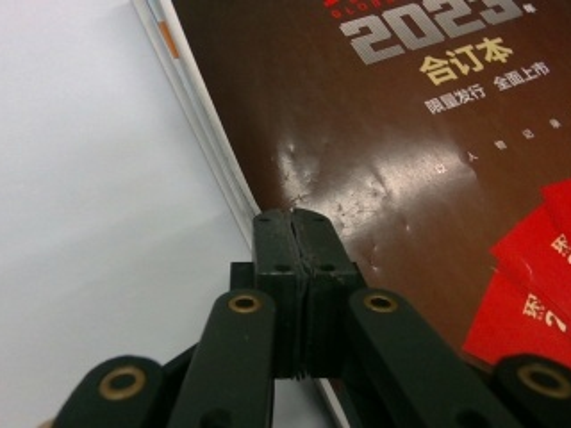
Please tell me the depth of the spot at (120, 377) as seen from the camera.

5.5 cm

Please tell me the depth of the spot at (102, 271) as seen from the camera.

11.7 cm

Please tell me the depth of the spot at (61, 371) as seen from the camera.

10.3 cm

Please tell me the depth of the spot at (113, 116) as seen from the camera.

14.0 cm

